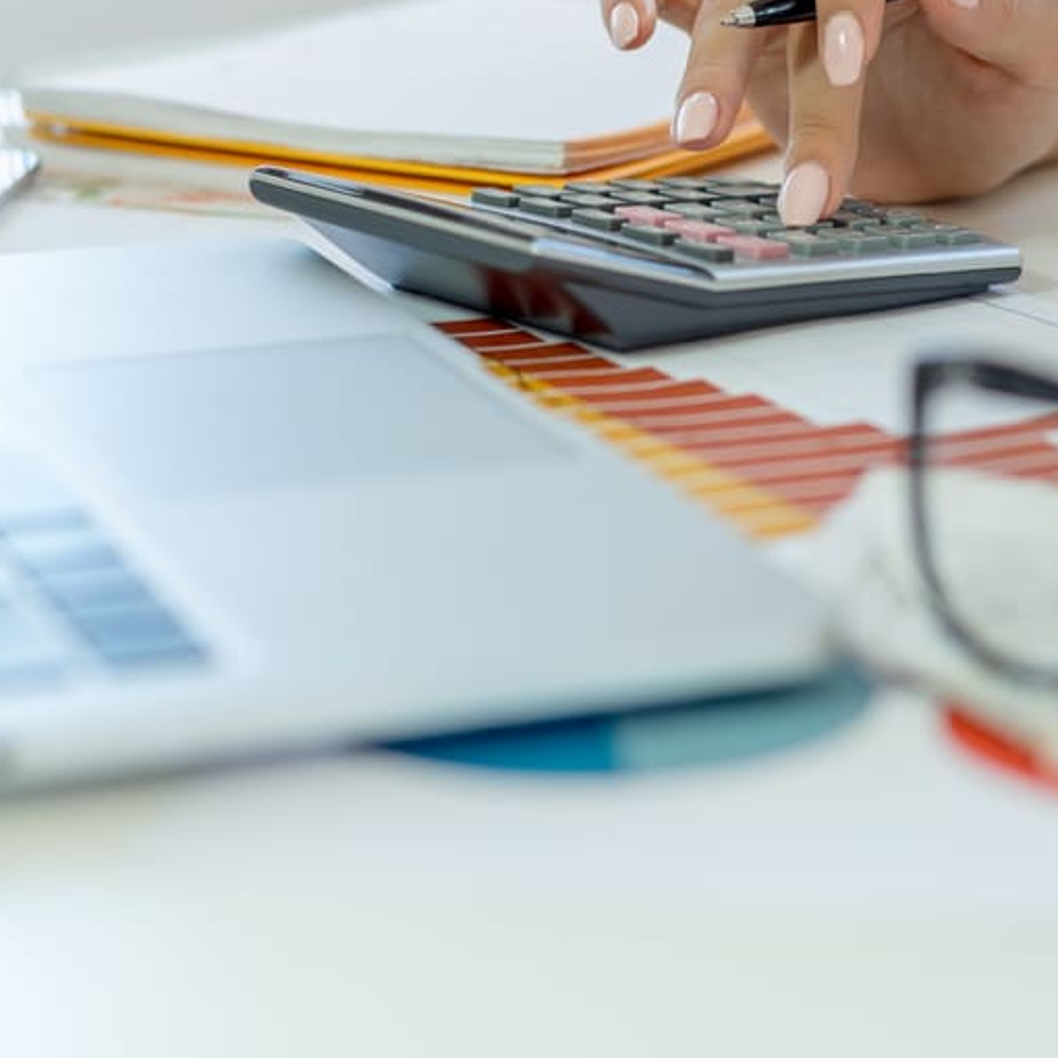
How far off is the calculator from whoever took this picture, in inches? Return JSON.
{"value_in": 33.8}
